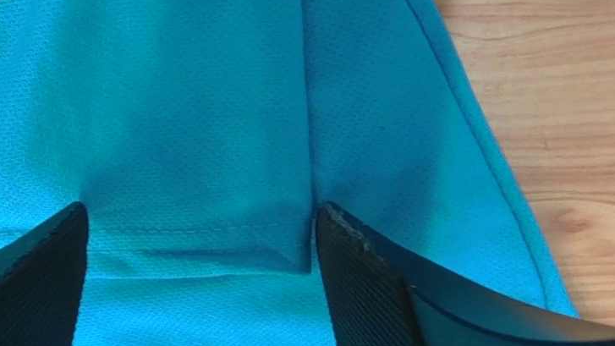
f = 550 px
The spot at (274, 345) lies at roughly 181 mm from the camera.
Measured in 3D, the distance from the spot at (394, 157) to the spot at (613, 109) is 51 mm.
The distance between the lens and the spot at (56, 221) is 120 mm.
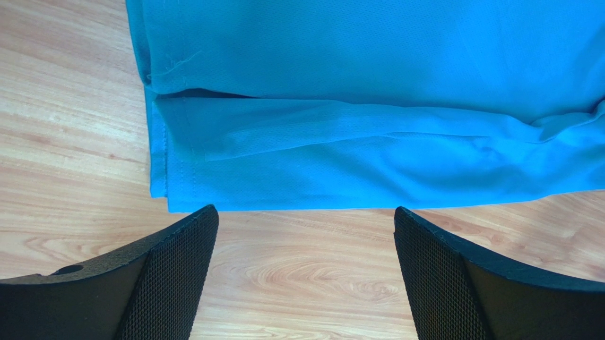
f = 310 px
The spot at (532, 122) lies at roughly 261 mm from the camera.
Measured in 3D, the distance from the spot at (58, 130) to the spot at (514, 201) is 379 mm.
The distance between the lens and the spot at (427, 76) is 217 mm.
